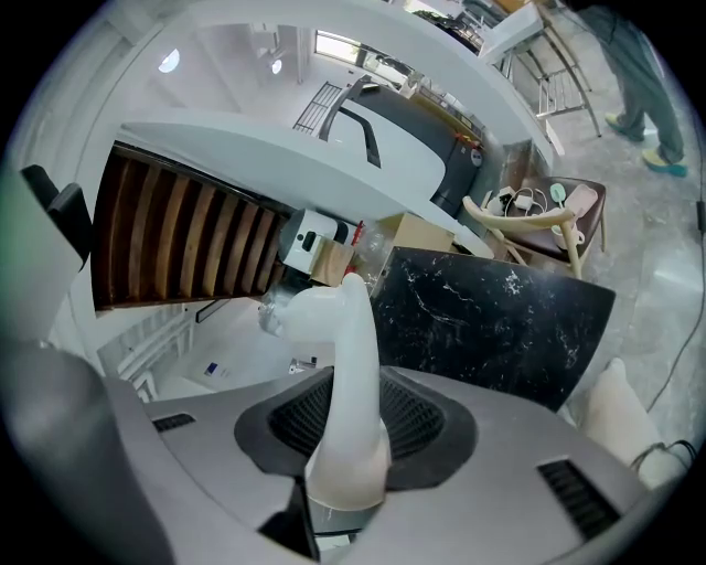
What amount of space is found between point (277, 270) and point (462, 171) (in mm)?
2541

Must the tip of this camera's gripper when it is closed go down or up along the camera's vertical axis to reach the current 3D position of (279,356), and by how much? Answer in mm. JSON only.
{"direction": "down", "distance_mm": 1236}

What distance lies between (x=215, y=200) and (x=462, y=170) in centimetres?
214.7

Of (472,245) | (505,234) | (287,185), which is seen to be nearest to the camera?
(505,234)

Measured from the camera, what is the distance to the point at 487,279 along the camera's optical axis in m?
0.191

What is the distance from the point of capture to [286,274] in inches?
95.51

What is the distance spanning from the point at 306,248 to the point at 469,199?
1144 millimetres

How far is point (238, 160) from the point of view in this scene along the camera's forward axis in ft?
2.667

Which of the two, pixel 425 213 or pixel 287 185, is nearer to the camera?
pixel 425 213

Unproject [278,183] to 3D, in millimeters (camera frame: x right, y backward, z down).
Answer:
(-624, -1137, -801)

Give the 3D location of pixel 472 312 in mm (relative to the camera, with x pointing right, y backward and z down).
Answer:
(155, -196, 38)

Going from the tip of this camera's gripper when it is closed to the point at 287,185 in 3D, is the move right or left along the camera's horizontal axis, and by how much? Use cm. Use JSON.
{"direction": "left", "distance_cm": 52.4}

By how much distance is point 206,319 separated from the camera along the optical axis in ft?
8.150

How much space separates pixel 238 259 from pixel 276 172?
1389 mm

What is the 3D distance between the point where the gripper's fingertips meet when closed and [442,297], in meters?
0.215

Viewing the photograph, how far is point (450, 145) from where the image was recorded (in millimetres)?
812

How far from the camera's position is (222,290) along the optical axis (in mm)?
1851

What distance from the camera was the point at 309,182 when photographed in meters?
0.872

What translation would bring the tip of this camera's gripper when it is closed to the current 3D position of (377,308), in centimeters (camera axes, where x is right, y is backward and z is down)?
(6.6, -36.7, 1.6)

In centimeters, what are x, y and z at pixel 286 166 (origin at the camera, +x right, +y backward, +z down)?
(-36.6, -71.8, -61.2)

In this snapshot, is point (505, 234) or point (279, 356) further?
point (279, 356)

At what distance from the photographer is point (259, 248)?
79.65 inches

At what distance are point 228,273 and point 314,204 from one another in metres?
1.436

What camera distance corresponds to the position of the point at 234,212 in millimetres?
1486

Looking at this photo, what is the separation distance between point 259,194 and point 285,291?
64.10 inches

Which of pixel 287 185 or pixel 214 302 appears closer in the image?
pixel 287 185

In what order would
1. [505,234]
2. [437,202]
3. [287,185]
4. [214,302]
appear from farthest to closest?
[214,302] > [287,185] > [437,202] > [505,234]
